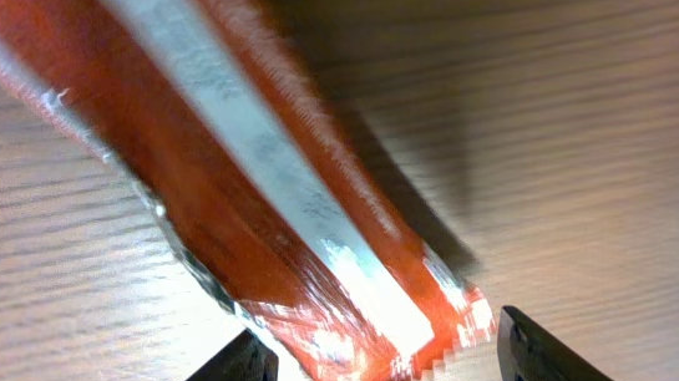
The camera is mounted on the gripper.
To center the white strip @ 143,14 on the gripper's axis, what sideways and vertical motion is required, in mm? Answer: 40 to the left, 72 up
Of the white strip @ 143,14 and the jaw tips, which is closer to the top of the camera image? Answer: the white strip @ 143,14
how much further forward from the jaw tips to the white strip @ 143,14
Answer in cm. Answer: 0.5
